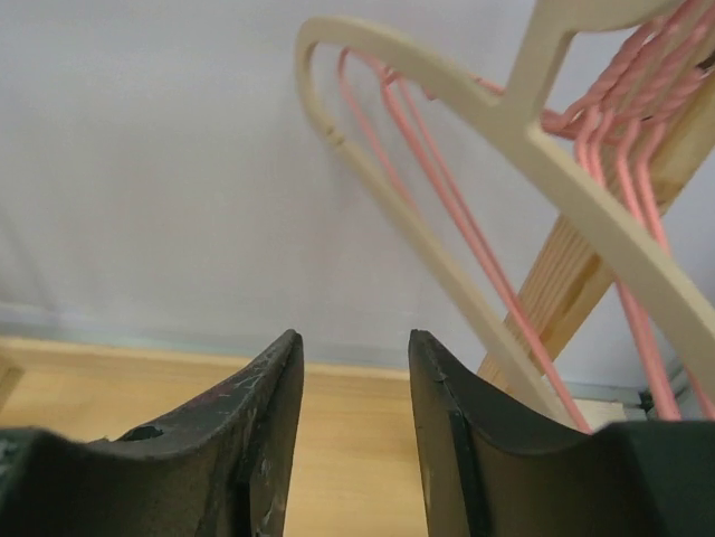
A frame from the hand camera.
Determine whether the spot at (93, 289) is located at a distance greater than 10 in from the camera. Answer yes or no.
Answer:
yes
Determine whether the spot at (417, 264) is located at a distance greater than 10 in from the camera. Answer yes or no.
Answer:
yes
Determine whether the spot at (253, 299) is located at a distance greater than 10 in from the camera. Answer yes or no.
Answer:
yes
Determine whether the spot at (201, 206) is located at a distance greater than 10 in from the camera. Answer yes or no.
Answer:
yes
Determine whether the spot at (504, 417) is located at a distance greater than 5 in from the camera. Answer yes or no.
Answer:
no
